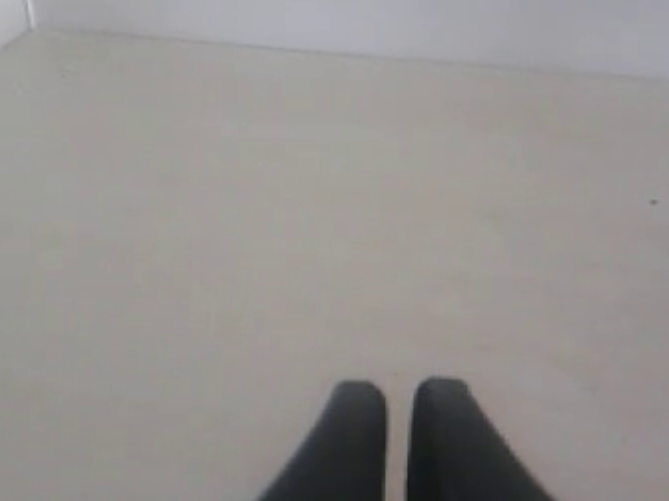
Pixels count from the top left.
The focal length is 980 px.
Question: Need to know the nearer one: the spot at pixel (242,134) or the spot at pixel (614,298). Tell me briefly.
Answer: That's the spot at pixel (614,298).

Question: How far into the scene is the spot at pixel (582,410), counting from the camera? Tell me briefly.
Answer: Roughly 39.7 centimeters from the viewpoint.

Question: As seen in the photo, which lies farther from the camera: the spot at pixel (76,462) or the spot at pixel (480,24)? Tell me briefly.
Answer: The spot at pixel (480,24) is the more distant one.

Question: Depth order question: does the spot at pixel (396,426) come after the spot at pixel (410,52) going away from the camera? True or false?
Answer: False

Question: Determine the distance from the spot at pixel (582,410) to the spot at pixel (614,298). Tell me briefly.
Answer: Around 8.1 centimeters.

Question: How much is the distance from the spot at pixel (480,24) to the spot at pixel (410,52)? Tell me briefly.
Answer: Around 5.8 centimeters, point to point.

